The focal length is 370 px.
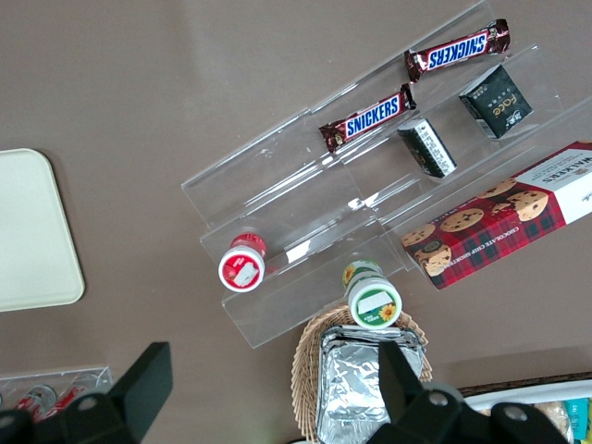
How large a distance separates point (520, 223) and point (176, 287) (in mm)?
496

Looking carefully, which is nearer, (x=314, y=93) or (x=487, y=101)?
(x=487, y=101)

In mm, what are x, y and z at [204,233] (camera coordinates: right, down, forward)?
(-152, 23, 578)

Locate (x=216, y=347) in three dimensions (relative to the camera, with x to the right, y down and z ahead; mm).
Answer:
(-145, 220, 631)

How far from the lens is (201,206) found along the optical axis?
1.859 feet

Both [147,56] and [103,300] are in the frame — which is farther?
[103,300]

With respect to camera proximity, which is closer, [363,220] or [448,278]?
[448,278]

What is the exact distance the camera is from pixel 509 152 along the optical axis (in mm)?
554

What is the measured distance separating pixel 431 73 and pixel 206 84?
1.054 feet

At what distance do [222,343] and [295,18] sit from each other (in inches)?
20.52

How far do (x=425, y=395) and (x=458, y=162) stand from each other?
20.51 inches

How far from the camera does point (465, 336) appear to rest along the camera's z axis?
2.073ft

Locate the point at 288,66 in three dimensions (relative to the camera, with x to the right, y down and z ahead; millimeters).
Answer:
(-19, -220, 527)

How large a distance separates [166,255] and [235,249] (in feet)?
0.76

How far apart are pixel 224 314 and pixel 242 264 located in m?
0.24

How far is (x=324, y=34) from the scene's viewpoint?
51.9cm

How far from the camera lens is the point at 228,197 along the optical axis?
564mm

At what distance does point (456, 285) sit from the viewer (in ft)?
1.99

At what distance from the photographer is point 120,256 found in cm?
58.8

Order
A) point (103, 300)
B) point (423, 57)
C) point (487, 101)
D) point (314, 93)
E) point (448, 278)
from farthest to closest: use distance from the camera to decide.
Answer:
point (103, 300) > point (314, 93) > point (423, 57) > point (487, 101) > point (448, 278)

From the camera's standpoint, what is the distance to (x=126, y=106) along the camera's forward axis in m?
0.53

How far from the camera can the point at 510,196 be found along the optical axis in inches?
16.28

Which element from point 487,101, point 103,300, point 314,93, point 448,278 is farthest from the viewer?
point 103,300
